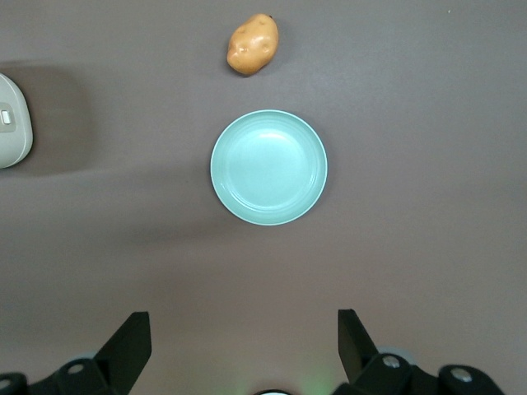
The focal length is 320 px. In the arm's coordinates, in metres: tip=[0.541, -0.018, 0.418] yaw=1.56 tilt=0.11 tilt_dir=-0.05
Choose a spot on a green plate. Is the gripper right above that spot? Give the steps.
Green plate: pixel (269, 167)
Going straight down, the gripper lands at: (263, 172)
Gap right in the image ≈ 0.011 m
Gap up in the image ≈ 0.009 m
Image right, in the arm's axes = (cos(yaw), sin(yaw)) = (cos(1.56), sin(1.56)) = (0.011, 1.000)
Image up, in the arm's axes = (-sin(yaw), cos(yaw)) = (-1.000, 0.011)
Move = gap right × image right + gap up × image up = 0.011 × (0.011, 1.000) + 0.009 × (-1.000, 0.011) = (-0.009, 0.011) m
New position = tip + move = (0.541, -0.018) + (-0.009, 0.011) = (0.532, -0.007) m
Distance to move = √((-0.009)² + 0.011²) = 0.014 m
Lined up (within 0.02 m)? 0.014 < 0.02, so yes
